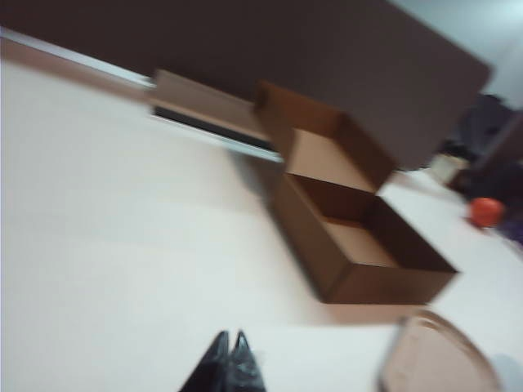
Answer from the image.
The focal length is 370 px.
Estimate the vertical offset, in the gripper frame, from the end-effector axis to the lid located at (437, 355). 29.0 cm down
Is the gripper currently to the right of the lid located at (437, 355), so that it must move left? no
